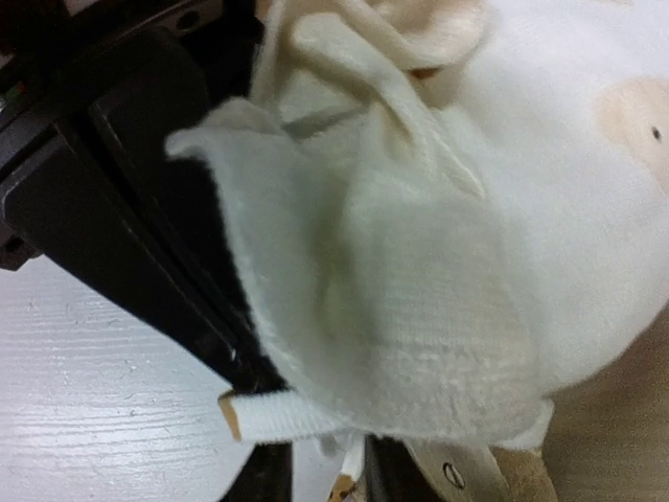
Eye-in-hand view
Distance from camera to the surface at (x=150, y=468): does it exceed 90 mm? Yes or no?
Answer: yes
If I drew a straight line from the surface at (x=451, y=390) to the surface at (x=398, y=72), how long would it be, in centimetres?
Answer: 6.5 cm
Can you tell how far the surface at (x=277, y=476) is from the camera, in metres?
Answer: 0.072 m
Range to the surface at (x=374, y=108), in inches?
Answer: 2.8 in
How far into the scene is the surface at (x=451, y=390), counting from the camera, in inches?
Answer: 1.8 in
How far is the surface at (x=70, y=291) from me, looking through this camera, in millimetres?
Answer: 168 mm
